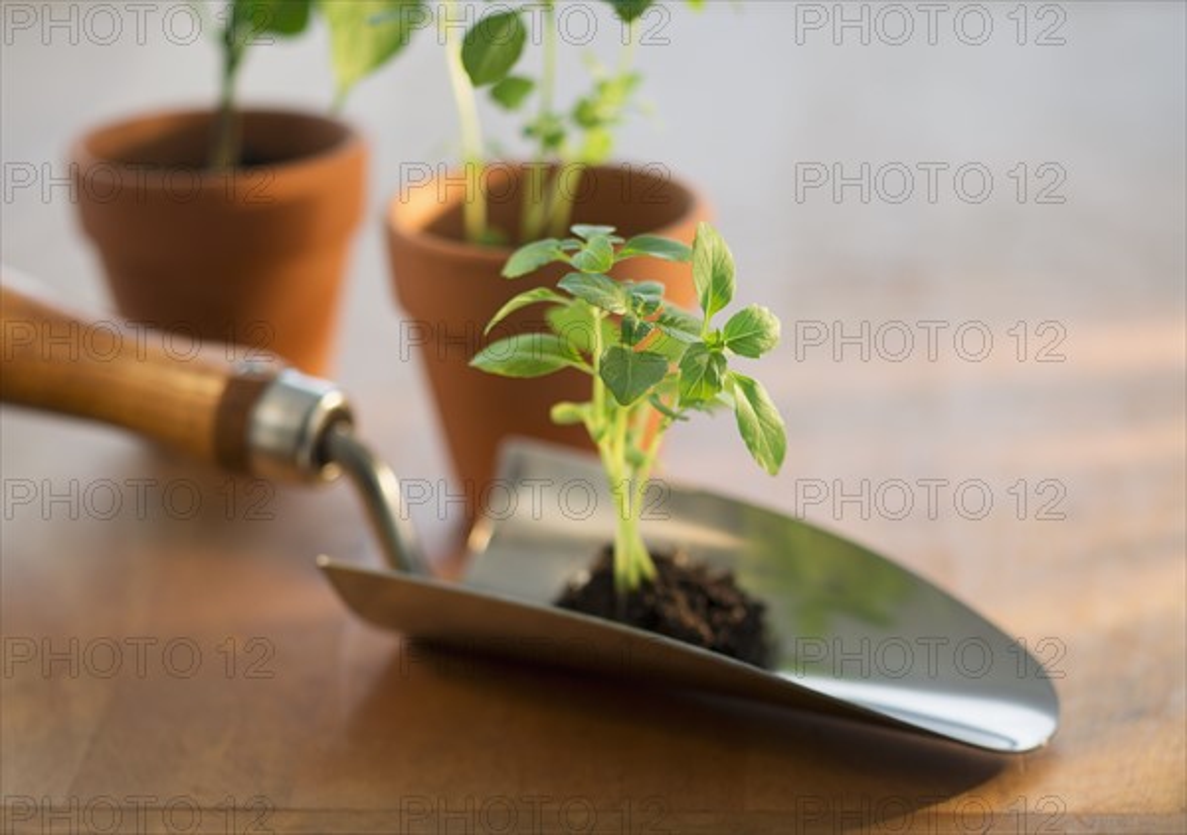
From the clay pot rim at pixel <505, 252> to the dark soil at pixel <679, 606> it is 9 centimetres.
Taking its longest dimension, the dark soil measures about 4 centimetres.
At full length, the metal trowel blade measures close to 14 centimetres.
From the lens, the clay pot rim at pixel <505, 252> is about 57 centimetres away.
